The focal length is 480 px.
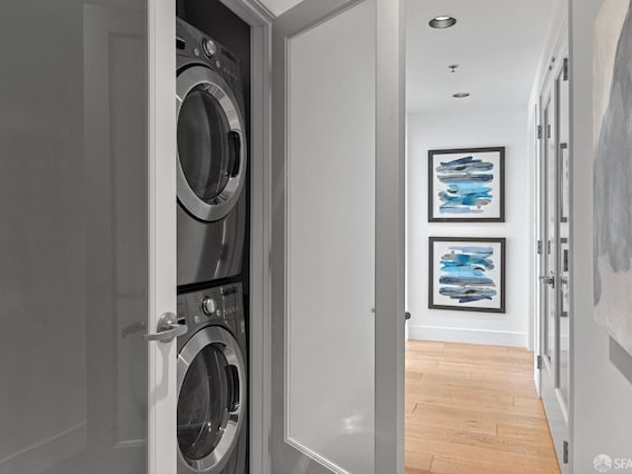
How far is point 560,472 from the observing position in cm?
248

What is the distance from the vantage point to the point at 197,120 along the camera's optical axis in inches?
68.4

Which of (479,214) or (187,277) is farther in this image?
(479,214)

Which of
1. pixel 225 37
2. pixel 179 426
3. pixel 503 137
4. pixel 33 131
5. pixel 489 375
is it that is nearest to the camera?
pixel 33 131

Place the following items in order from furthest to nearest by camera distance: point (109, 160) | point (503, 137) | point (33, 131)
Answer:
point (503, 137), point (109, 160), point (33, 131)

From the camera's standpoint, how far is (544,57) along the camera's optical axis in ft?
11.2

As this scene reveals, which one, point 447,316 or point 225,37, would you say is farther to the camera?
point 447,316

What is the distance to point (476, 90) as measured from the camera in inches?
184

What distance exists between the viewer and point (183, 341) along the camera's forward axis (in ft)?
5.36

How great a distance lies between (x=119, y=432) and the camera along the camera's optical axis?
1.29 metres

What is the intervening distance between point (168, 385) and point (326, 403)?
71cm

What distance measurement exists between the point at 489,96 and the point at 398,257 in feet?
13.0

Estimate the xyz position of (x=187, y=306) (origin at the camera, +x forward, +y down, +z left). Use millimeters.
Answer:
(1674, 244, 450)

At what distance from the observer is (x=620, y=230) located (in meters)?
1.18

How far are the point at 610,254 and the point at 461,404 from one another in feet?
8.45

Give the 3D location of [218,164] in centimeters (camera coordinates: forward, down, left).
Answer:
(186, -28, 38)

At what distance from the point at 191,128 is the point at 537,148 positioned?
3.24 m

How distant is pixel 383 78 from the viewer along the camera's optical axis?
1.54 meters

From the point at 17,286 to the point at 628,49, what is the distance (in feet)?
4.75

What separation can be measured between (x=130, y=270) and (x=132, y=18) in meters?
0.70

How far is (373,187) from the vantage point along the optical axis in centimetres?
162

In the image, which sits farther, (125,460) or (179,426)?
(179,426)

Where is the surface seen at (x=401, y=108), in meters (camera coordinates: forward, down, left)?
(1.51, -0.41, -0.27)
